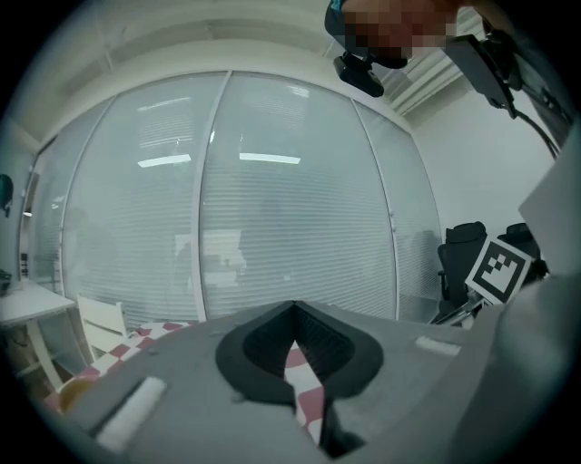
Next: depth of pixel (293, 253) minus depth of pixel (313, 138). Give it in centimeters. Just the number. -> -11.7
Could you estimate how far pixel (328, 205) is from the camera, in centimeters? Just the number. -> 63.9
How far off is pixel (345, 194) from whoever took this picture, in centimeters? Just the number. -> 68.0
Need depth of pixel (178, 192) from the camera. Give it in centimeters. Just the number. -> 45.3
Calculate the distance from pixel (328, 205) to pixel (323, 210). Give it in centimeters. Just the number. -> 4.1
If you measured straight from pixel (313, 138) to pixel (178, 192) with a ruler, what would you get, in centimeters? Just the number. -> 72.7
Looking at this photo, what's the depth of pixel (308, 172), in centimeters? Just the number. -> 63.2
